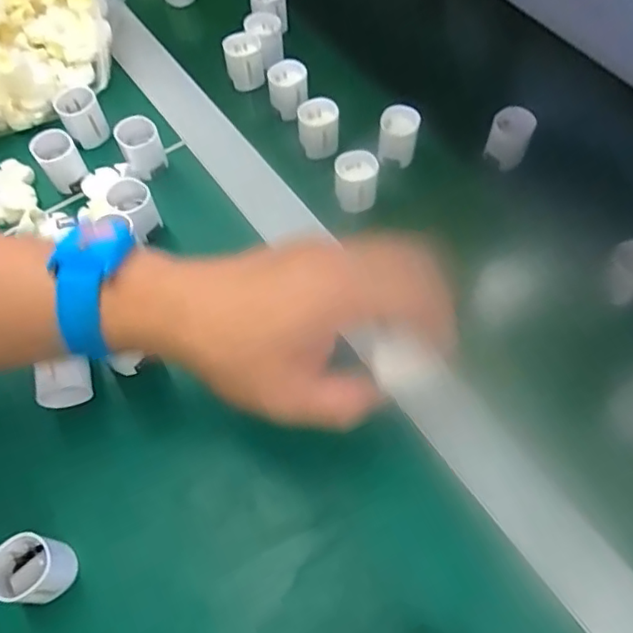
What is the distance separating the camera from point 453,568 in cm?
30.1

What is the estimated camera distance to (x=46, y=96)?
446 millimetres

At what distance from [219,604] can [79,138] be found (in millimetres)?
348

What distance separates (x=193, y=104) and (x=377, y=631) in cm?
46.7

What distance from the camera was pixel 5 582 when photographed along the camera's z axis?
28.9cm

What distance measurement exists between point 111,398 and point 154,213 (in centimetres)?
12.6

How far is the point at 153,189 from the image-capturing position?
47.7 centimetres

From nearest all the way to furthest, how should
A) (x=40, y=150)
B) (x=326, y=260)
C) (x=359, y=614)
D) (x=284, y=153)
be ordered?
(x=326, y=260) < (x=359, y=614) < (x=40, y=150) < (x=284, y=153)

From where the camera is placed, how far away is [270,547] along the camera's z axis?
312 millimetres

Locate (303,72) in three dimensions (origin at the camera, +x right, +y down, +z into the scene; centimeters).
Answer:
(-1.0, -19.4, 45.5)

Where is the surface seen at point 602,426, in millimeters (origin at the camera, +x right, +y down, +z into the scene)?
(498, 192, 997)

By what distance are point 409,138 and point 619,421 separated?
0.789 meters

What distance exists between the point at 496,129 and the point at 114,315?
0.322 meters

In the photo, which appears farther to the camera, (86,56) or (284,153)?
(284,153)

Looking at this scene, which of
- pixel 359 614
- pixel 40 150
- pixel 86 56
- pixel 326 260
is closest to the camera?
pixel 326 260

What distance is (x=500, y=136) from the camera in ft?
1.421

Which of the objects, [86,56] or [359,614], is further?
[86,56]

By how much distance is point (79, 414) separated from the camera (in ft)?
1.163

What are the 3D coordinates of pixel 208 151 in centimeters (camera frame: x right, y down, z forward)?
(-10.9, -16.6, 57.7)

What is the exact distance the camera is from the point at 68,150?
0.406m

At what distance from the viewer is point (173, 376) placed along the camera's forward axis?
356 millimetres

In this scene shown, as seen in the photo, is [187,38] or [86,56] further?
[187,38]

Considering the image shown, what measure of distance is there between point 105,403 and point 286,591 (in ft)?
0.515
